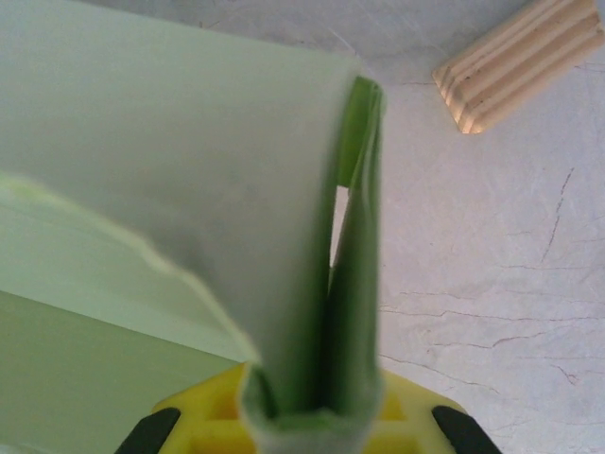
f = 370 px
Prompt: I want to know how far point 66,119 is from the camera.
Options: 25.8 cm | 5.4 cm | 11.9 cm | 56.3 cm
Response: 11.9 cm

Prompt: Give me the depth of the ribbed wooden block @ 515,61.
Options: 6.5 cm | 61.8 cm | 29.2 cm | 13.8 cm
Response: 13.8 cm

Prompt: Is point 335,357 more distant from the camera than 16 cm?
Options: No | Yes
Response: No

Prompt: Between point 55,167 and point 359,33, which is at greater depth?
Options: point 359,33 | point 55,167
Response: point 359,33

